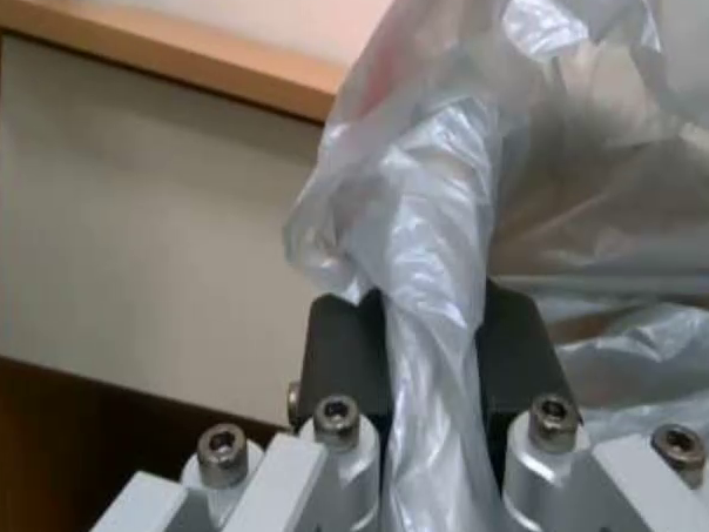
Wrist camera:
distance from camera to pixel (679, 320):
14.8cm
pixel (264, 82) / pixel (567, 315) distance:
19.3cm
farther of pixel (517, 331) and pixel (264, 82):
pixel (264, 82)
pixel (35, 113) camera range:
31.5cm
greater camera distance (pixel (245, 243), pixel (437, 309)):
pixel (245, 243)
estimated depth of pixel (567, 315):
15.1cm
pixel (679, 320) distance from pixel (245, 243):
23.7cm
